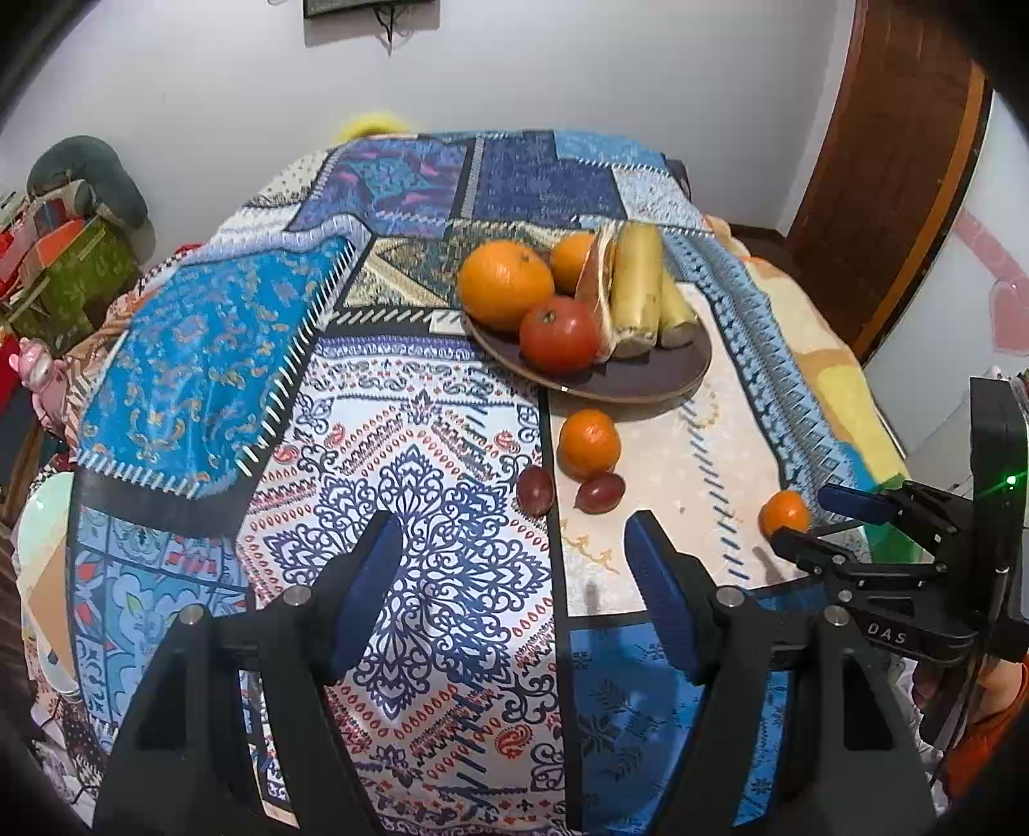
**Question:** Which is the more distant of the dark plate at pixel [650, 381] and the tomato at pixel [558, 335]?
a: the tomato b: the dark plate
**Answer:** b

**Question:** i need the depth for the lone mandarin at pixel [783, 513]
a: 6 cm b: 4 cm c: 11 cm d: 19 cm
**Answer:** d

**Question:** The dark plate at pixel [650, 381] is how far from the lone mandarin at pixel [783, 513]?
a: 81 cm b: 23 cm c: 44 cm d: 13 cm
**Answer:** d

